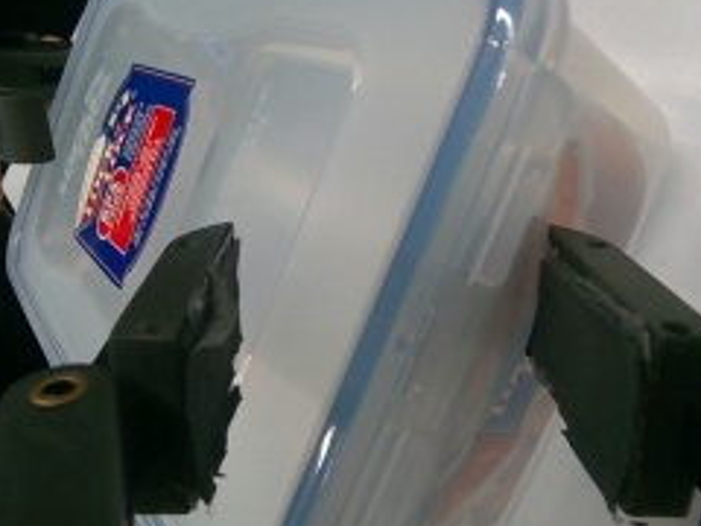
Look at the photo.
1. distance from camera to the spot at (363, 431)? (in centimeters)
Roughly 9.3 cm
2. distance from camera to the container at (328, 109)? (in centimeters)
Roughly 11.2 cm
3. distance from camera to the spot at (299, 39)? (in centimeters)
Roughly 12.3 cm
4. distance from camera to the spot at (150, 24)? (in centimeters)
Roughly 17.5 cm
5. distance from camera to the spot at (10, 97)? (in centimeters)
Roughly 19.6 cm
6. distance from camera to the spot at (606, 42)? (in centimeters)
Roughly 15.9 cm
